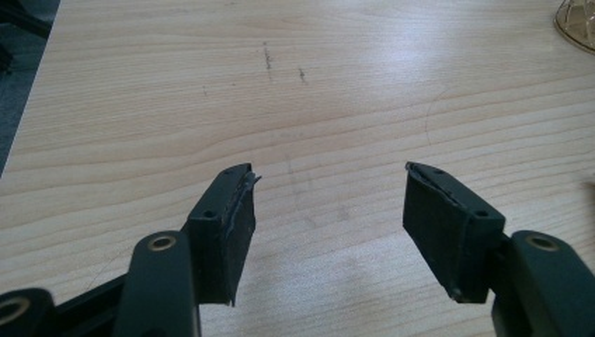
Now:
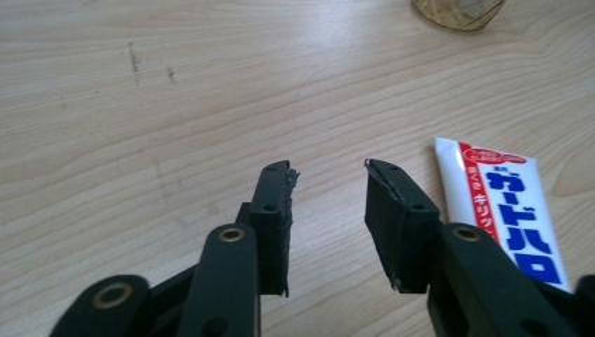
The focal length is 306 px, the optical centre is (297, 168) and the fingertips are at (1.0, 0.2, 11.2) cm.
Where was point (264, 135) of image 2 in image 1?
[396, 146]
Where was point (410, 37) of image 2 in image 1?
[555, 60]
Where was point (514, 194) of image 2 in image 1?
out of view
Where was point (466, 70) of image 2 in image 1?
out of view
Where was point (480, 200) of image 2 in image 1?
out of view
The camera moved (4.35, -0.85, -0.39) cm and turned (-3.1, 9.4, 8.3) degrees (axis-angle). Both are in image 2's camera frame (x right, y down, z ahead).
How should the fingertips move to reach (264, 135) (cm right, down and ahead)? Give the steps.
Match in image 1: (396, 146)
Lens distortion: small
Corrected for the turn = (396, 146) rotated by (3.1, -9.4, -8.3) degrees = (338, 120)
Parallax in x = 338 - 264 = 74 px
Pixels from centre = 338 - 297 = 41 px
Depth = (focal length * move right - pixels from centre * move ahead) / parallax = (306 * 4.35 - 41 * (-0.39)) / 74 = (1331.1 - (-15.99)) / 74 = 1347.09 / 74 = 18.2 cm
Right of the camera = (x - centre x) * depth / focal length = (264 - 297) * 18.2 / 306 = -2.0 cm
Down from the camera = (y - centre y) * depth / focal length = (135 - 168) * 18.2 / 306 = -2.0 cm
Offset = (right, down, depth) - fingertips = (-2.0, -2.0, 18.2) - (1.0, 0.2, 11.2) = (-3.0, -2.2, 7.0) cm
Would the fingertips close on that exact spot? no
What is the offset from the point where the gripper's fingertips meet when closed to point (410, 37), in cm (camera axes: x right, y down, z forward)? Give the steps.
Match in image 1: (555, 60)
Lens distortion: small
Corrected for the turn = (555, 60) rotated by (3.1, -9.4, -8.3) degrees = (467, 24)
Parallax in x = 467 - 410 = 57 px
Pixels from centre = 467 - 297 = 170 px
Depth = (focal length * move right - pixels from centre * move ahead) / parallax = (306 * 4.35 - 170 * (-0.39)) / 57 = (1331.1 - (-66.3)) / 57 = 1397.4 / 57 = 24.5 cm
Right of the camera ≈ 9.1 cm
Down from the camera ≈ -10.7 cm
Offset = (right, down, depth) - fingertips = (9.1, -10.7, 24.5) - (1.0, 0.2, 11.2) = (8.1, -10.9, 13.3) cm
Would the fingertips close on that exact spot? no
